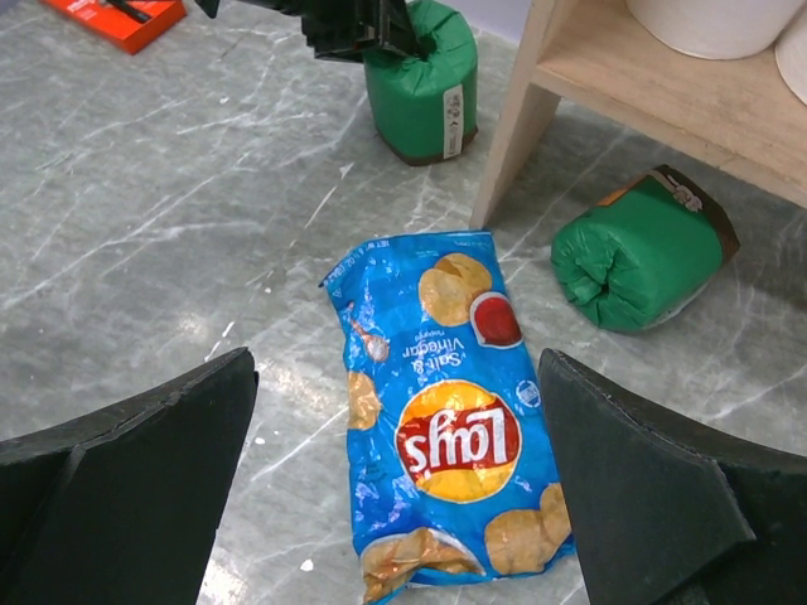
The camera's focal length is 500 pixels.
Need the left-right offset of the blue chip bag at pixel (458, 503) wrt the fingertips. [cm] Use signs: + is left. -3.9
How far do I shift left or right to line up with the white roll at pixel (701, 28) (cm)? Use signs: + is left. -18.9
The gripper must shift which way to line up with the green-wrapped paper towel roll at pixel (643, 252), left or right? right
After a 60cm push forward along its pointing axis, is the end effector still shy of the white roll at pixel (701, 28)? nope
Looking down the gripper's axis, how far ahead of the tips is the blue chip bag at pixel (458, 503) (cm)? 4.1
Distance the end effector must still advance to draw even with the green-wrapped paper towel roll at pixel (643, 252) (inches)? 7.9
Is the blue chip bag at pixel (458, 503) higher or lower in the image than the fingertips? lower
